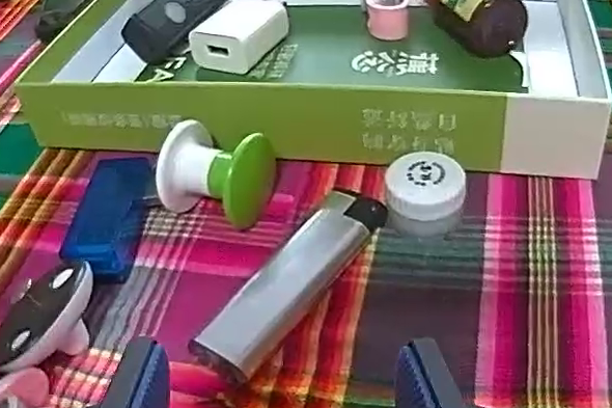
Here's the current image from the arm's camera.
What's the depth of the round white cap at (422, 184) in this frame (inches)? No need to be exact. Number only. 8
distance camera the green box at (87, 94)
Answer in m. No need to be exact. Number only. 0.25
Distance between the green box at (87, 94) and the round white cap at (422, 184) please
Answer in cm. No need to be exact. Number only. 14
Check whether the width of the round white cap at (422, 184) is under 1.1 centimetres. nope
